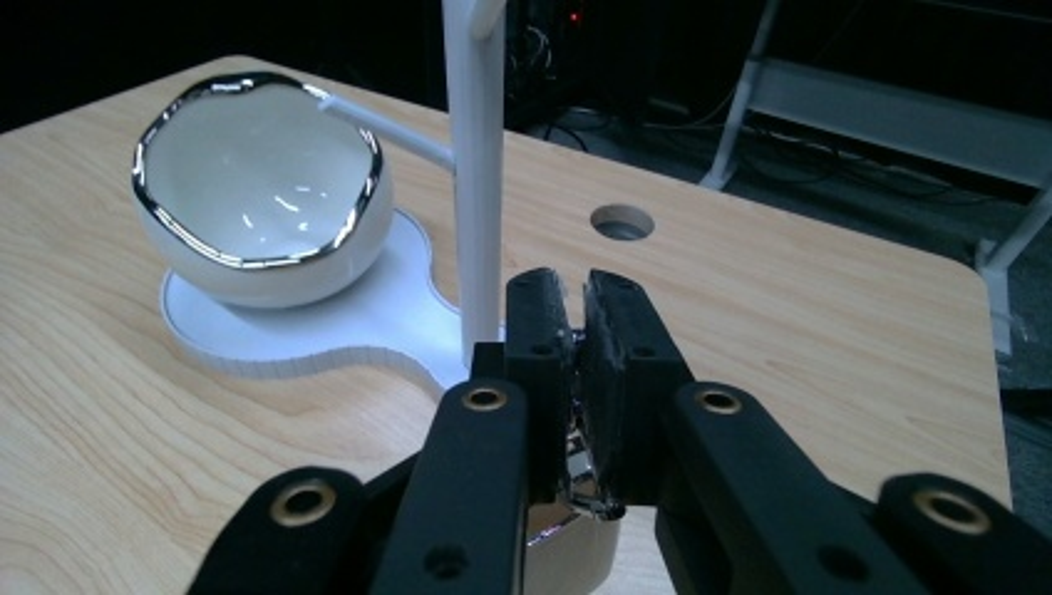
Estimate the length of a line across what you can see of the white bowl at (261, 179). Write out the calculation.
Actual size ≈ 13.3 cm
Opposite edges: (168, 110), (357, 278)
Size in the image = √((357 − 168)² + (278 − 110)²) = 253 px
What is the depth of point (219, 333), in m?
0.307
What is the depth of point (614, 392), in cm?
8.0
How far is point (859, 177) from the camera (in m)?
1.688
